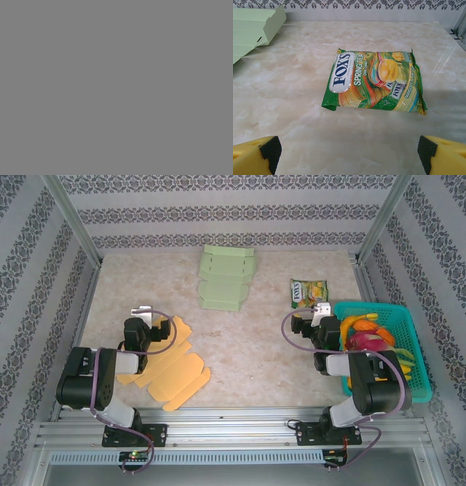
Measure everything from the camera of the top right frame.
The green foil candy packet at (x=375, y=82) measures 5.6 inches across.
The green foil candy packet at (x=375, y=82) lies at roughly 8.3 inches from the camera.
